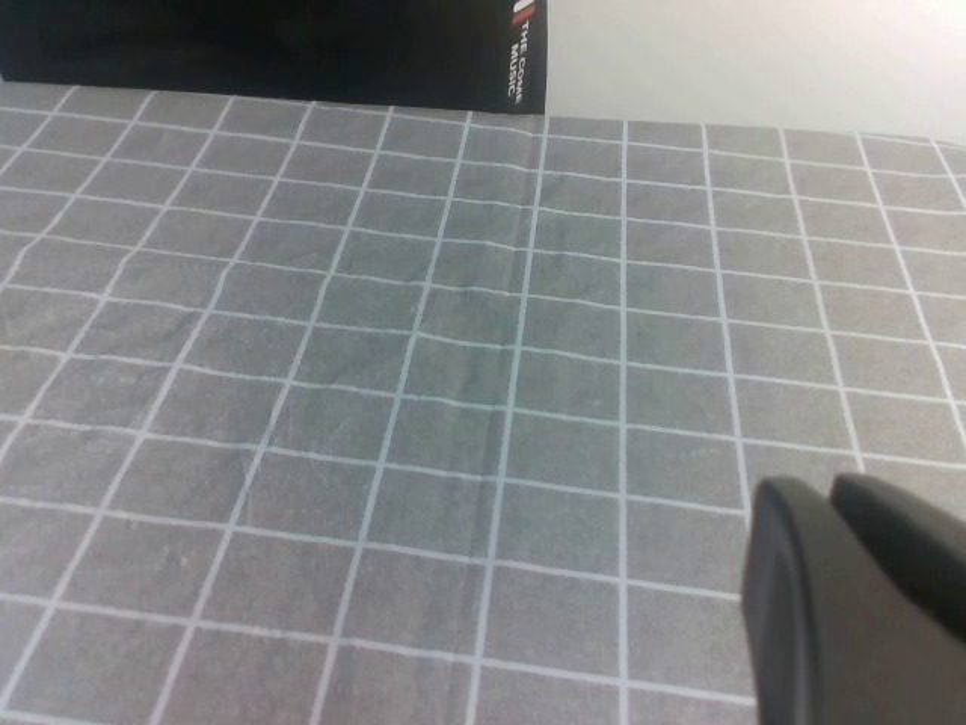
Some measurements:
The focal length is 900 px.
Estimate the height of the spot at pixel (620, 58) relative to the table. 3.1 cm
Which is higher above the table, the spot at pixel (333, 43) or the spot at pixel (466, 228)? the spot at pixel (333, 43)
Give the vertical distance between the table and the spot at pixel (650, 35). 4.8 cm
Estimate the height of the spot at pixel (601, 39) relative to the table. 4.2 cm
